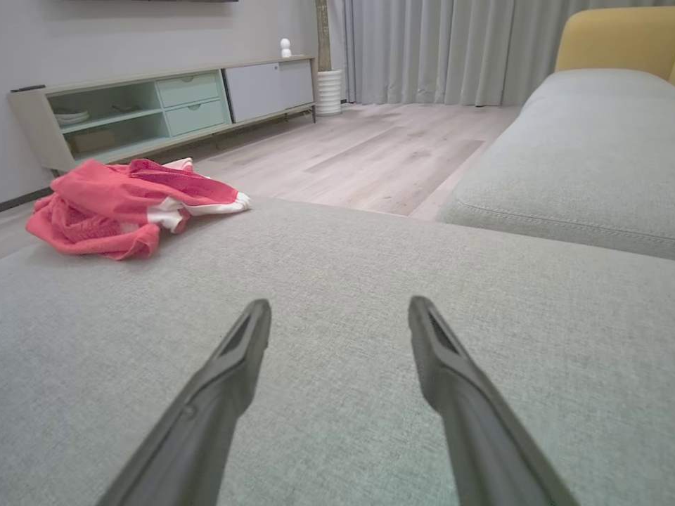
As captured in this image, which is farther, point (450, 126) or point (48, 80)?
point (450, 126)

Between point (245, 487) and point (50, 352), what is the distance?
190 millimetres

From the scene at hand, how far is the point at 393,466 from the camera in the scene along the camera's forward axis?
5.71 inches

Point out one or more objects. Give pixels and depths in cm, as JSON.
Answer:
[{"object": "low sideboard", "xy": [164, 113], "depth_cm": 195.7}, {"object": "garment", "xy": [123, 207], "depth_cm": 34.3}]

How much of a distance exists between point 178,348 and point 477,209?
0.44 meters

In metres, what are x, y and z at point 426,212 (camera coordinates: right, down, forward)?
(0.330, -0.149, 1.302)

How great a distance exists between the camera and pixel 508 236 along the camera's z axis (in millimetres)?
350

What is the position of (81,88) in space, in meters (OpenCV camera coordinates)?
(-1.190, -0.766, 1.622)

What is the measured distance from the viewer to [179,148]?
7.872 ft

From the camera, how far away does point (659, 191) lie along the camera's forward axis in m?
0.45

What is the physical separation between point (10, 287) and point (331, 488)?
37.2cm

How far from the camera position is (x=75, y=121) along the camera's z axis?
1.70m

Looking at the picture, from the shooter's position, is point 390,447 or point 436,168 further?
point 436,168

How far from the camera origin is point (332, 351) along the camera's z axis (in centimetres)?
20.6

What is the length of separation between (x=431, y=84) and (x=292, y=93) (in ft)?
5.08

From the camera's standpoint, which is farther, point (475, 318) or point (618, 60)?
point (618, 60)

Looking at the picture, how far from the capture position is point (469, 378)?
72 mm

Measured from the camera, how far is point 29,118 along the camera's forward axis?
1.62 metres
